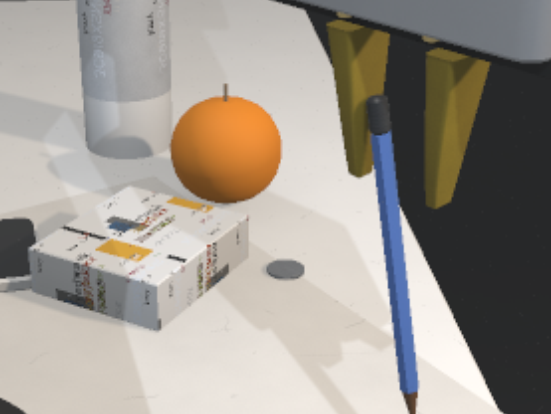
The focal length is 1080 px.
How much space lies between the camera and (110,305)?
533mm

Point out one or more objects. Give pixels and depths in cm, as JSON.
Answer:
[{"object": "pencil", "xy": [392, 247], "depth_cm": 37.4}]

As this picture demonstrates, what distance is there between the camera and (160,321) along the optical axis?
52.3 cm

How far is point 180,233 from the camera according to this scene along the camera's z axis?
1.848 feet

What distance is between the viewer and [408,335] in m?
0.39

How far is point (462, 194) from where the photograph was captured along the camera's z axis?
2444 mm

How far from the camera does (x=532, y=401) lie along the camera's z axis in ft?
5.65

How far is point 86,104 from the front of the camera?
2.374 ft
